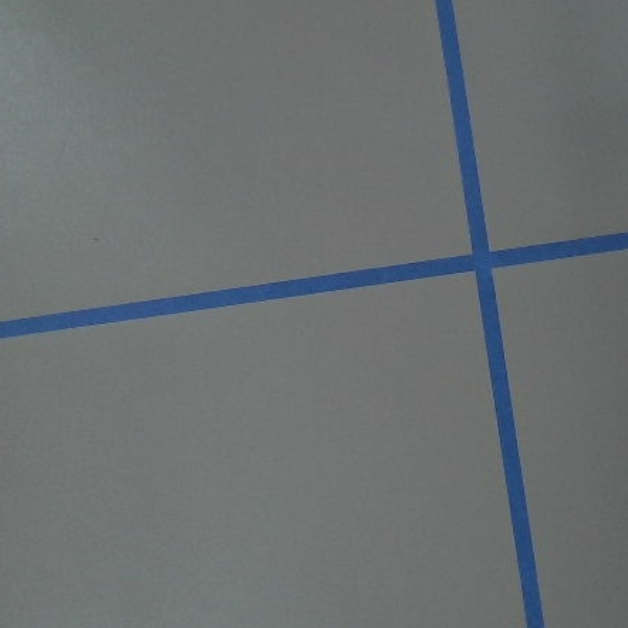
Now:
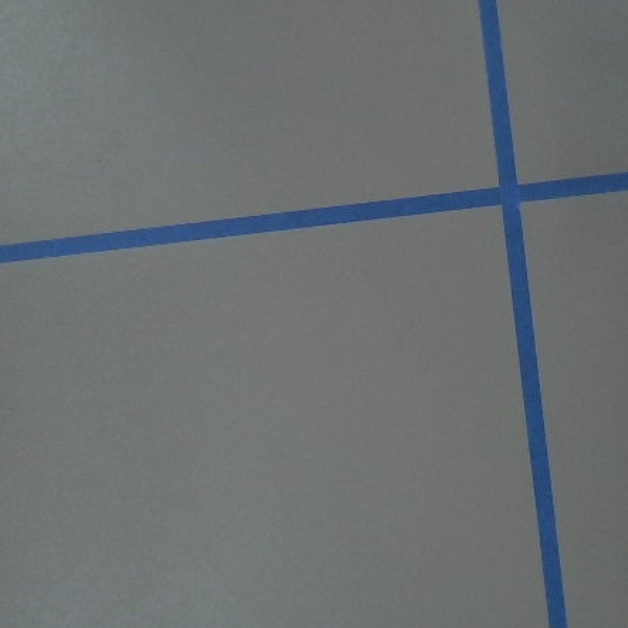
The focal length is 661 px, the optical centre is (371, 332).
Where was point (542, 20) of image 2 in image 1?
[507, 98]
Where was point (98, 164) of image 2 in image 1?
[95, 242]
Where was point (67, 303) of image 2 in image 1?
[66, 374]
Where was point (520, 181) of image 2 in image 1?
[492, 248]
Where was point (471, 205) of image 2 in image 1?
[446, 272]
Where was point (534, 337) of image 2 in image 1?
[511, 395]
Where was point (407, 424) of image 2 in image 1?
[392, 481]
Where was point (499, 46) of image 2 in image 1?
[468, 123]
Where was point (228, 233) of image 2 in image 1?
[218, 304]
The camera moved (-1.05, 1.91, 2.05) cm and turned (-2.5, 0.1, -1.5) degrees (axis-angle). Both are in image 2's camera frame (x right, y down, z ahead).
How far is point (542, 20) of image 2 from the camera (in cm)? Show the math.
Same point in image 1: (507, 98)
Lens distortion: small
With the camera's turn undone = (507, 98) rotated by (2.5, -0.1, 1.5) degrees = (515, 69)
Parallax in y = 69 - 20 = 49 px
Pixels from centre = 69 - 332 = -263 px
Depth = (focal length × move down - pixels from centre × move ahead) / parallax = (661 × 1.91 - (-263) × 2.05) / 49 = (1262.51 - (-539.15)) / 49 = 1801.66 / 49 = 36.8 cm
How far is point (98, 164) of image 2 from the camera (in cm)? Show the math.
Same point in image 1: (95, 242)
Lens distortion: small
With the camera's turn undone = (95, 242) rotated by (2.5, -0.1, 1.5) degrees = (95, 205)
Parallax in y = 205 - 164 = 41 px
Pixels from centre = 205 - 332 = -127 px
Depth = (focal length × move down - pixels from centre × move ahead) / parallax = (661 × 1.91 - (-127) × 2.05) / 41 = (1262.51 - (-260.35)) / 41 = 1522.86 / 41 = 37.1 cm
